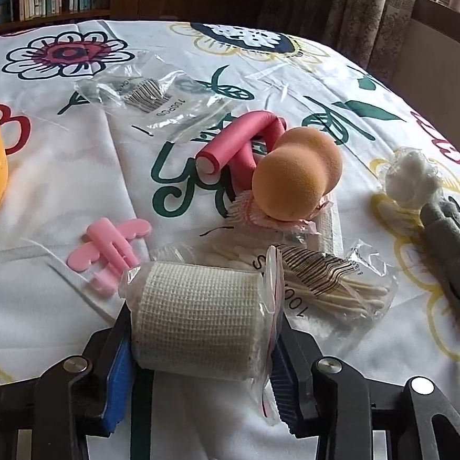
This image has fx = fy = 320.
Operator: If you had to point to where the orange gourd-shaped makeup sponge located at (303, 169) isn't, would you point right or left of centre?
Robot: left
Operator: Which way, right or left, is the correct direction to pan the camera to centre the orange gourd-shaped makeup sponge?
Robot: right
